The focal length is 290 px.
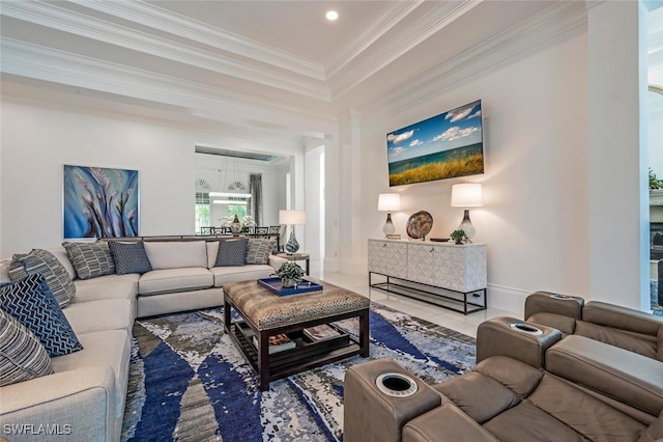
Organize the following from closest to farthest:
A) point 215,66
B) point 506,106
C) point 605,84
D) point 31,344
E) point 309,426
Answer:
point 31,344 < point 309,426 < point 605,84 < point 506,106 < point 215,66

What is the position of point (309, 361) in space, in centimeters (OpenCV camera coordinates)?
(-16, 103, 213)

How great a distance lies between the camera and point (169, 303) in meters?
3.29

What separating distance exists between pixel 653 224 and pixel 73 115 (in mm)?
8959

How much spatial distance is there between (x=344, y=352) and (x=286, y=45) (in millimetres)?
3977

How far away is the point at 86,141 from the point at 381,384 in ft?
22.3

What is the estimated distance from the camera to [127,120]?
5809mm

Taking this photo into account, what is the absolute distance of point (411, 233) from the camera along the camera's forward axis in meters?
4.43

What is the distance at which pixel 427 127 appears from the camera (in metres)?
4.14

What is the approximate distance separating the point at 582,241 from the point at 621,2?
206 cm

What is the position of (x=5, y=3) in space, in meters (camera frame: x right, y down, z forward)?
(-3.33, -2.22, 2.96)

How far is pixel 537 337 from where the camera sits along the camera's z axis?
4.53 ft

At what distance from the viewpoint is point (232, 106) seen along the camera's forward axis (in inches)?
195

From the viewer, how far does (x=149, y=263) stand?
3697 millimetres

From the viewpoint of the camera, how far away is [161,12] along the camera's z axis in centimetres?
338

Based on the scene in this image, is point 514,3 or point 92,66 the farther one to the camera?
point 92,66

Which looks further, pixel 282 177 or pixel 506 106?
pixel 282 177

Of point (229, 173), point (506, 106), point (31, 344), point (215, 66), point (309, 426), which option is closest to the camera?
point (31, 344)

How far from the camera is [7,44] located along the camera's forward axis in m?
3.45

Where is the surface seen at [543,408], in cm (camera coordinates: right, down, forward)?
(79, 70, 108)

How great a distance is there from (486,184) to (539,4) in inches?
73.6

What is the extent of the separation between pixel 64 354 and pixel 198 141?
6058 millimetres

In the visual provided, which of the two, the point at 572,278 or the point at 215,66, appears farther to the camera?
the point at 215,66
